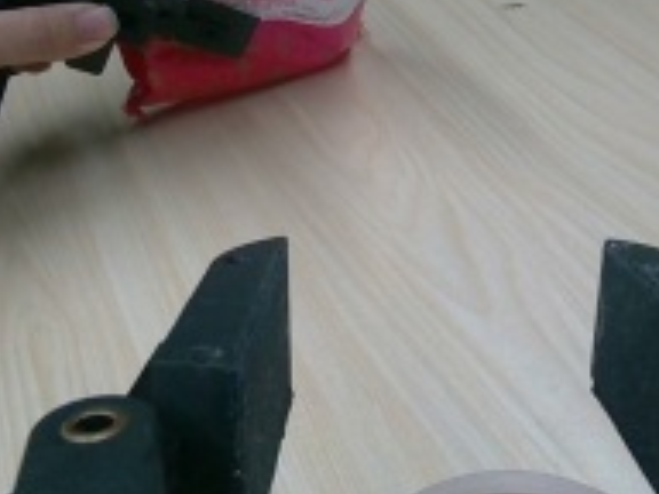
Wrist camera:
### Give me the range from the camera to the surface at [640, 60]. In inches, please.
15.5 in.

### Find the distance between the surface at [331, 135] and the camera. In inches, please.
Close to 15.1 in.

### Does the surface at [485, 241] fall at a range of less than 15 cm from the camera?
no

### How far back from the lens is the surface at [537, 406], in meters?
I'd estimate 0.264 m.

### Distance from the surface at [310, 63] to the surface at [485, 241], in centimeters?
Around 15.0 cm, point to point.

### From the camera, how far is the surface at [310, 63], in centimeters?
40.5 cm or so.

